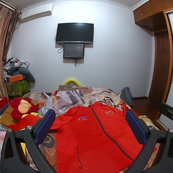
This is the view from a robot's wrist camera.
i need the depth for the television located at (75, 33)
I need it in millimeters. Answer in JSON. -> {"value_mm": 1368}
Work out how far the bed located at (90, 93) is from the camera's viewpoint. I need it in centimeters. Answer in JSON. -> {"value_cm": 97.2}
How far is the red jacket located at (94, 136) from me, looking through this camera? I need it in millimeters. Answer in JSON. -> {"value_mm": 393}
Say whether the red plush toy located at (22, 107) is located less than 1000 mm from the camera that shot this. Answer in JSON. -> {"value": true}
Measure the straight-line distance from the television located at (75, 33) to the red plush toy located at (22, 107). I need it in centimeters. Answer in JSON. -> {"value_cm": 149.4}
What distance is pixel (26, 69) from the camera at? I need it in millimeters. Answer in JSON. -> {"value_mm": 1381}
